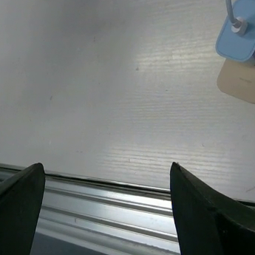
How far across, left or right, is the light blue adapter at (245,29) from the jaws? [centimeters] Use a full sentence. Taken left-right from the claw, the light blue adapter at (245,29) is located 9.4 cm right.
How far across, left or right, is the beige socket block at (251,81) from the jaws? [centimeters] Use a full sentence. Taken left-right from the claw, the beige socket block at (251,81) is located 11.9 cm right.
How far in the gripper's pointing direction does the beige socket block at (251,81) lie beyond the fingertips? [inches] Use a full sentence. Along the tool axis, the beige socket block at (251,81) sits beyond the tool tip by 4.4 in.
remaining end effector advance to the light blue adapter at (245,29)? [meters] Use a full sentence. In the pointing direction, the distance still to close between the jaws and the light blue adapter at (245,29) is 0.102 m.
